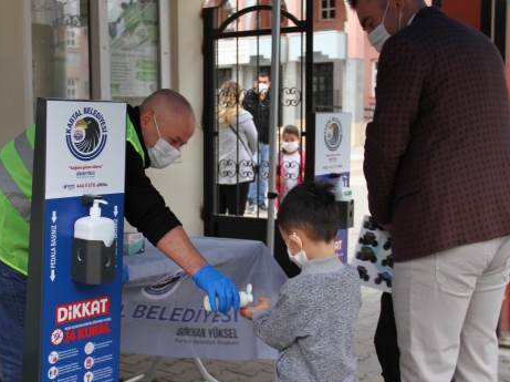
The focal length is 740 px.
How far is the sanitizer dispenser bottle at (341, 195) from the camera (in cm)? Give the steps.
Edges: (338, 173), (349, 228)
Physical size: about 31.6 cm
Size in pixels = sqrt((349 - 338)^2 + (228 - 173)^2) = 56 px
Distance = focal length * physical size / size in pixels = 740 * 31.6 / 56 = 417.6 cm
